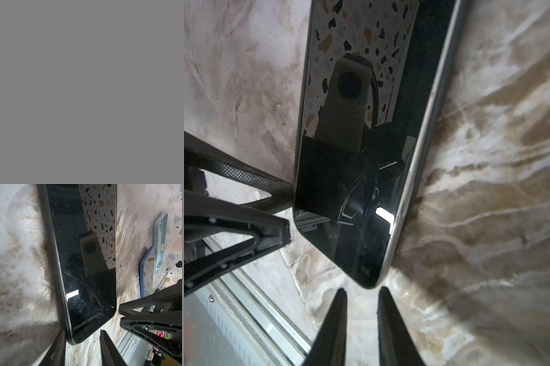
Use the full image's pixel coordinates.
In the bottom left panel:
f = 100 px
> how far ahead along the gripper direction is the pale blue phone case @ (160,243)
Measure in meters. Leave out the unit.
0.230
